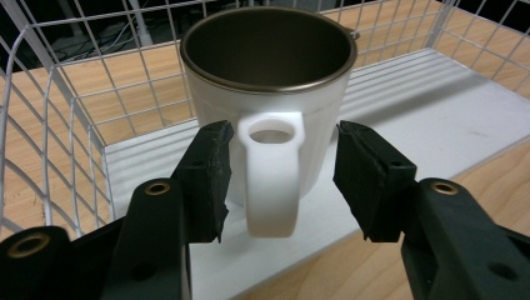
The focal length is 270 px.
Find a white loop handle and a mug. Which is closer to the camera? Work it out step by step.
White loop handle: at (271, 184), depth ≈ 9.3 cm
Mug: at (269, 55), depth ≈ 17.7 cm
Depths: 9.3 < 17.7
Answer: white loop handle
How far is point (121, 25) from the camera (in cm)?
155.9
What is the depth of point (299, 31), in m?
0.16
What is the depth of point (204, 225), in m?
0.08
